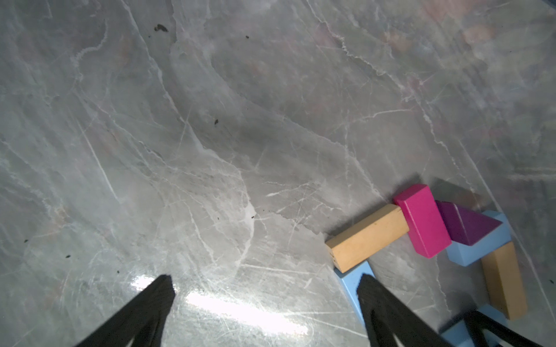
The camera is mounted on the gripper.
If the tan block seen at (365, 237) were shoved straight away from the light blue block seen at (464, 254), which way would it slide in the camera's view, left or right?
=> left
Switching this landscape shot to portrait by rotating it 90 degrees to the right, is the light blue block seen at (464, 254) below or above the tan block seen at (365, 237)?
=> below
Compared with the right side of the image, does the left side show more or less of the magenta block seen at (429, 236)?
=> less
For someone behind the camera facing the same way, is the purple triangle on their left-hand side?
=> no
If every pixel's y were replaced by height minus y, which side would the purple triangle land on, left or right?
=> right
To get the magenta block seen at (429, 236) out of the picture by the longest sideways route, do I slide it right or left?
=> left
